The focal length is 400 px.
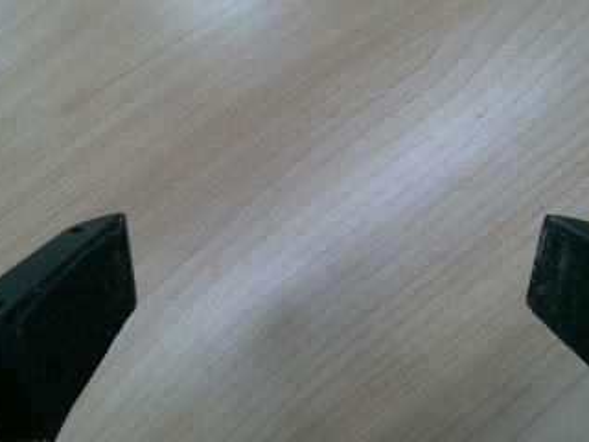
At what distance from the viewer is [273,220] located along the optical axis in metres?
0.18

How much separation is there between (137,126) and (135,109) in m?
0.01

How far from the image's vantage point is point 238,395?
161mm

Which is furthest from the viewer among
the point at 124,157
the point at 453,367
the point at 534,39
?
the point at 124,157

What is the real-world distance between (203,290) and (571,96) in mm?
172

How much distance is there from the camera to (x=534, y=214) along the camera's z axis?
153 mm

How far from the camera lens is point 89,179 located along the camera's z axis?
0.20 m

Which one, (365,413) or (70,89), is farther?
(70,89)

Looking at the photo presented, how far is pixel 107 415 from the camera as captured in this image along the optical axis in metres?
0.17

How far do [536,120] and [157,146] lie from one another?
6.72 inches

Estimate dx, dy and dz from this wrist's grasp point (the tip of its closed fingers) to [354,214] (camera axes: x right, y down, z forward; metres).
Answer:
(0.017, -0.005, 0.057)

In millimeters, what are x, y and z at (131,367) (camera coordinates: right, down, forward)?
(-71, 64, 173)

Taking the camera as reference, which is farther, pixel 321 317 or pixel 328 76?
pixel 328 76

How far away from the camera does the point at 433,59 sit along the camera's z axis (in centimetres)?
17.8

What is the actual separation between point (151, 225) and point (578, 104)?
190 millimetres

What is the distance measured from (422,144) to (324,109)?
4.7cm

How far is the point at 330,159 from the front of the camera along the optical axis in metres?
0.18

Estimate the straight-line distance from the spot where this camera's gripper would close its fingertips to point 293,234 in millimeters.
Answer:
61

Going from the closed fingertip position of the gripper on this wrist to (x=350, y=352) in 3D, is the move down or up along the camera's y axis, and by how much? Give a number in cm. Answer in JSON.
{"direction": "down", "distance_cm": 4.9}

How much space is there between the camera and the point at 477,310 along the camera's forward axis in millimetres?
150

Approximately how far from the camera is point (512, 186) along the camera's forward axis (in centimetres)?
15.8

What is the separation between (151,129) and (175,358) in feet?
0.37

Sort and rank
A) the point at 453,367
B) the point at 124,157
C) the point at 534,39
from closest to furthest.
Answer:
the point at 453,367
the point at 534,39
the point at 124,157

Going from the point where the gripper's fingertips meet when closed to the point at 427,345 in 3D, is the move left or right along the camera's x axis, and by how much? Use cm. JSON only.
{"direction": "right", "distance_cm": 4.2}

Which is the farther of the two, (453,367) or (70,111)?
(70,111)

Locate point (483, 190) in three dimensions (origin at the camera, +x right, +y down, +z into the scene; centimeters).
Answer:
(7.5, -1.2, 16.0)

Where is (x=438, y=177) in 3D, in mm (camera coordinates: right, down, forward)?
(59, -18, 165)
